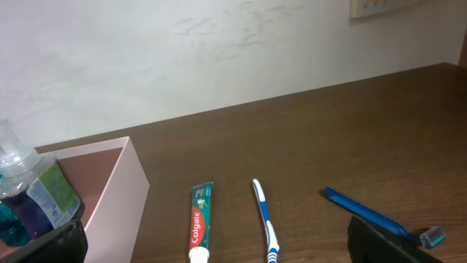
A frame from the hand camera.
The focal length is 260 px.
1. Which way, right or left in the camera view, would the bottle at (x=35, y=191) need to slide to close the horizontal gap with the teal-and-red toothpaste tube?
Right.
2. When shrinking the frame from the right edge only, which survives the crop longest, the teal-and-red toothpaste tube or the bottle at (x=35, y=191)?
The bottle.
